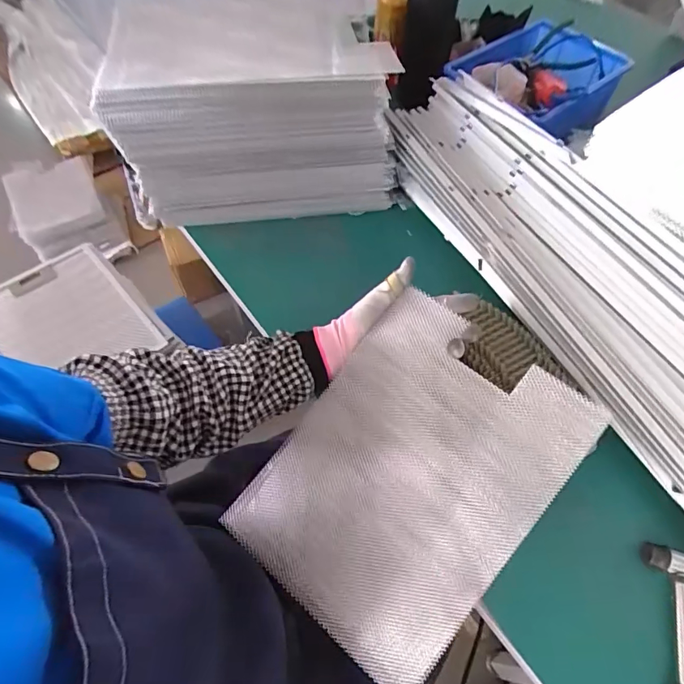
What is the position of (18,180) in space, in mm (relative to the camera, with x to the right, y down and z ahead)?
(-1082, -540, 1590)

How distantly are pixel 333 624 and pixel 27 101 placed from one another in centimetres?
243.6

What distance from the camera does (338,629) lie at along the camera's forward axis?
0.431 m

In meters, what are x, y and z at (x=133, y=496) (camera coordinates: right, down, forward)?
(-0.138, 0.103, 0.306)

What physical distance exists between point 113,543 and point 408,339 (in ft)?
1.107

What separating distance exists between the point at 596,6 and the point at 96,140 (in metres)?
1.799

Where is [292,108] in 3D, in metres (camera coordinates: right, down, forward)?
(-0.061, -0.294, 0.587)

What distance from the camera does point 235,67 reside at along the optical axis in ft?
1.997

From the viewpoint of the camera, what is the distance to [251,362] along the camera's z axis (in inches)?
18.89

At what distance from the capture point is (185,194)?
26.21 inches

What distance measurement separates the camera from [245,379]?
0.465 metres

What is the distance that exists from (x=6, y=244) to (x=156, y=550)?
67.02 inches

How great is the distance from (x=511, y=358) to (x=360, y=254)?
0.326m

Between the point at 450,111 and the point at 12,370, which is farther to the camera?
the point at 450,111

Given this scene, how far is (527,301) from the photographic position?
0.554 m

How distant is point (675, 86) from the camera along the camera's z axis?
46.5cm

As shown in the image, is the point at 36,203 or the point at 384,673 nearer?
the point at 384,673

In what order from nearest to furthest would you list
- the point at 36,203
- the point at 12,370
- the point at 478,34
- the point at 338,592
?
the point at 12,370
the point at 338,592
the point at 478,34
the point at 36,203

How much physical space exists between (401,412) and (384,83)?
424 millimetres

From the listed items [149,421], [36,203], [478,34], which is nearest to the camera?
[149,421]

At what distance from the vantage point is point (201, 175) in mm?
650

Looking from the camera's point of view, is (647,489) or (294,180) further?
(294,180)

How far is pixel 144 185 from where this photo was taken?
2.090ft
